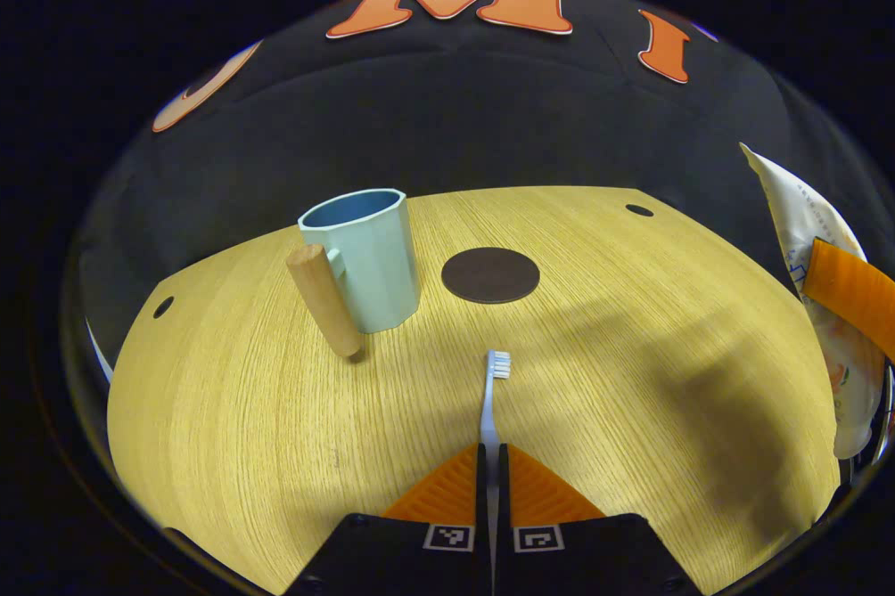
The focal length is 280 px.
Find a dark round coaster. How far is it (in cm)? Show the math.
Position in the image: (491, 275)
Edge pixels: (441, 275), (539, 275)
Apparent size = 539 - 441 = 98 px
Real size ≈ 7.4 cm
Depth = focal length × real size / apparent size = 280 × 7.4 / 98 = 21.1 cm
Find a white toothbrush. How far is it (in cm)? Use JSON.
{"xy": [491, 391], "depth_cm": 14.1}
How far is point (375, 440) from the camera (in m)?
0.12
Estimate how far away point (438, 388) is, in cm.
14.5
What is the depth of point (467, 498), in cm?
8.2
